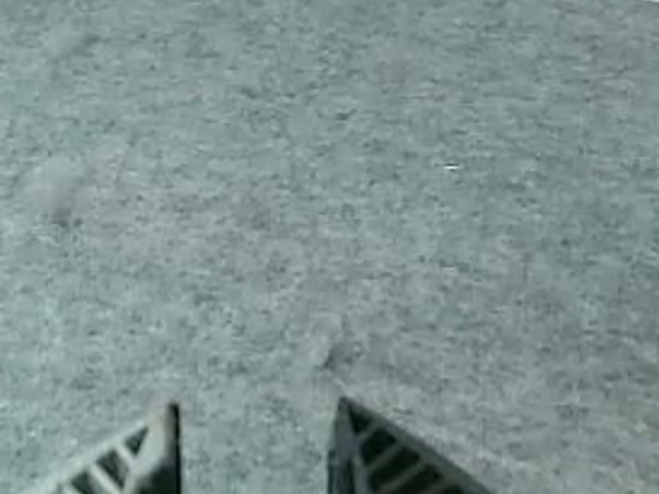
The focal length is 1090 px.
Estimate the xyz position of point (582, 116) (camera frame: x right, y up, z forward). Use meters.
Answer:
(0.100, 0.051, 0.431)

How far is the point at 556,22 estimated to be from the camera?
0.482 metres

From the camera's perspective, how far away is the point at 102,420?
0.319 metres

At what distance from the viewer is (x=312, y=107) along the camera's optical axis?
431mm

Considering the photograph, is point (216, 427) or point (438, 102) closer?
point (216, 427)

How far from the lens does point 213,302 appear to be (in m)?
0.349

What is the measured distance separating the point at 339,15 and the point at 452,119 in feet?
0.284

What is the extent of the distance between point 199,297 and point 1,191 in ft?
0.298

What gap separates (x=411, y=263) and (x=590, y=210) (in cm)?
7.2

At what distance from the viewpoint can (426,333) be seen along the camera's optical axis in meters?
0.343

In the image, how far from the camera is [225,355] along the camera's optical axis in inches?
13.19

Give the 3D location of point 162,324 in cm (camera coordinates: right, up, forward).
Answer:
(-5.3, -2.4, 34.1)

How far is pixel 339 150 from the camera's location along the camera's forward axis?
0.411 meters

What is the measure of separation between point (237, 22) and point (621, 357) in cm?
22.9

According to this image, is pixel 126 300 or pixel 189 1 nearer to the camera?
pixel 126 300

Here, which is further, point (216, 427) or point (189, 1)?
point (189, 1)

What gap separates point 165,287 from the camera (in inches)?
13.92

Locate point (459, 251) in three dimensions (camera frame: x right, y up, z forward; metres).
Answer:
(0.044, -0.002, 0.371)

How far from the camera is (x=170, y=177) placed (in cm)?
39.5

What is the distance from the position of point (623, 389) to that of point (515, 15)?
213 millimetres

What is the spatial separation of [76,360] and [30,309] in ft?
0.094
